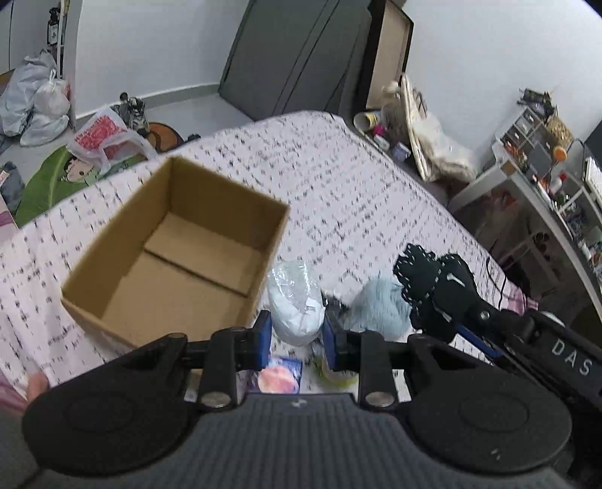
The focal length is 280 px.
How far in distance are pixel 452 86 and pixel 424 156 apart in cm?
39.1

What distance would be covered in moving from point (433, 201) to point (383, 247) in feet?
0.93

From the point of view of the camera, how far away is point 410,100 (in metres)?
0.74

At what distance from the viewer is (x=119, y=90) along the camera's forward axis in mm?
926

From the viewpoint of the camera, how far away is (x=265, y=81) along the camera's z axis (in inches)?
49.77

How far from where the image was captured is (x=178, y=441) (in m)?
0.04

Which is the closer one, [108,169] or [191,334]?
[191,334]

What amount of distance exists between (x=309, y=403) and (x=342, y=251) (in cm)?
35.8

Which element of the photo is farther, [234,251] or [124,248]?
[234,251]

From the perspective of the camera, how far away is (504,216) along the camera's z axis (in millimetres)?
797

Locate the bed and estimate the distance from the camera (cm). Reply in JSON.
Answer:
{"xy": [358, 181], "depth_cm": 54.7}

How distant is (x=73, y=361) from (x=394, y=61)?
114.8 centimetres

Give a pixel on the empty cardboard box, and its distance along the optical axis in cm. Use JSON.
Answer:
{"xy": [181, 256], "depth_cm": 30.7}

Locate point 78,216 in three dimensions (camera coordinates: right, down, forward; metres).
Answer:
(-0.273, -0.044, 0.268)

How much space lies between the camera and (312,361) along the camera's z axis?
11.63 inches

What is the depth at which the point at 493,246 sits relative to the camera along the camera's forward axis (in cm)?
86.9

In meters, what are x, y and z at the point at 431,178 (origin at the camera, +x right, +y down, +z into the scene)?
(0.418, -0.228, 0.790)

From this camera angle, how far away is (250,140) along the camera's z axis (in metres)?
0.48

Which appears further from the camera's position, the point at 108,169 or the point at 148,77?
the point at 148,77
